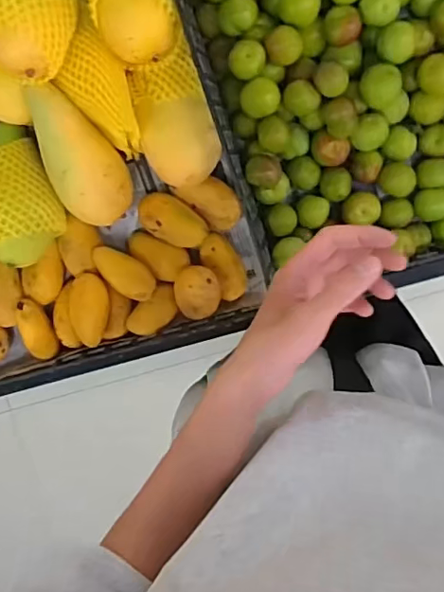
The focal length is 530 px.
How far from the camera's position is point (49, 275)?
0.61m

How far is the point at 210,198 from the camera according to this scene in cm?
57.0

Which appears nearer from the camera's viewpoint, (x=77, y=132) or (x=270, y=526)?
(x=270, y=526)

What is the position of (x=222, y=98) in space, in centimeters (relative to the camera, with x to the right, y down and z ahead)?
(-0.1, -21.0, 56.3)

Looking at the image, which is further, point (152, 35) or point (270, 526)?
point (152, 35)

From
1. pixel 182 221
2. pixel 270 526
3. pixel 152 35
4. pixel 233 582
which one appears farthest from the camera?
pixel 182 221

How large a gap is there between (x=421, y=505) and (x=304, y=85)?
1.281 feet

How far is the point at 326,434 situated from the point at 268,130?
0.31 m

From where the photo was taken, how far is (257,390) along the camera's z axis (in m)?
0.38

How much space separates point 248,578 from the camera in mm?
319

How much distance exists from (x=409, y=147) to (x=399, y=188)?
4.4cm

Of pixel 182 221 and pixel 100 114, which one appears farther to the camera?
pixel 182 221

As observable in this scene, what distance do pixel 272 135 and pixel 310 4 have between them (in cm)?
12.7

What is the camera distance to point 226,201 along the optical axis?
22.67 inches

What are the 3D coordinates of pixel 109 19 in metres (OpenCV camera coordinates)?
(-0.102, -0.249, 0.473)

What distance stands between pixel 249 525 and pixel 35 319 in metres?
0.35

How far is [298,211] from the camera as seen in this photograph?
59.8 cm

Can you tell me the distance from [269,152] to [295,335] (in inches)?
10.14

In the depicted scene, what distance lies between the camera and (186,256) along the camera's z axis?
606mm

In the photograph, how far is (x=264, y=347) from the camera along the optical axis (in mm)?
377

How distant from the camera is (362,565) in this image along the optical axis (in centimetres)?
31.1

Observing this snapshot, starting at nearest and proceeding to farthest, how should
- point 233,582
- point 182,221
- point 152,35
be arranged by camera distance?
point 233,582 < point 152,35 < point 182,221

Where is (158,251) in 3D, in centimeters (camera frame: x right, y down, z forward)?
(-7.3, -5.1, 60.3)
